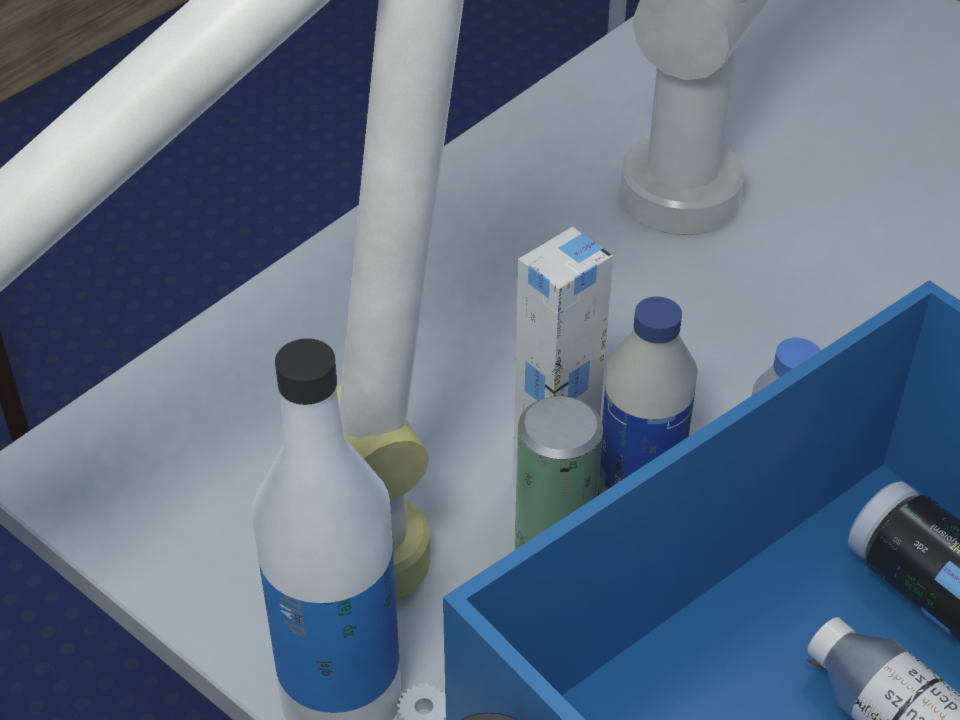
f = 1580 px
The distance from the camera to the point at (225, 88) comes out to 735 mm.
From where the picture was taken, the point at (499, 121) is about 1426 mm away.
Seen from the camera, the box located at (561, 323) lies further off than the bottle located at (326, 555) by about 143 mm.
